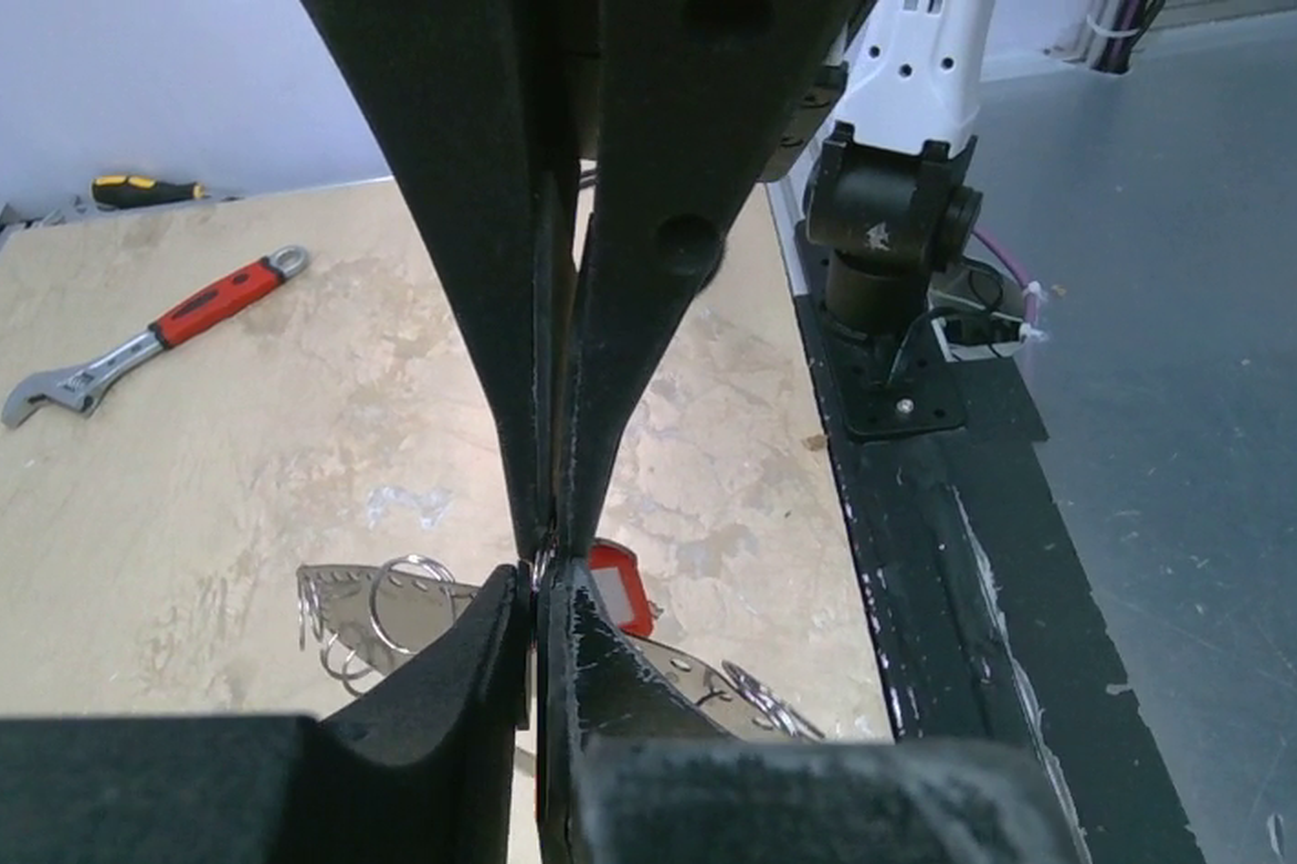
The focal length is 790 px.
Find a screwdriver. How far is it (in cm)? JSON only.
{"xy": [119, 190], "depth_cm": 76.2}
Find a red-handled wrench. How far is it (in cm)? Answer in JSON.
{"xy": [70, 388], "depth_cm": 58.9}
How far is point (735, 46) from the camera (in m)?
0.070
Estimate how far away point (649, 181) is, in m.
0.087
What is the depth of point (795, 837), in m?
0.031
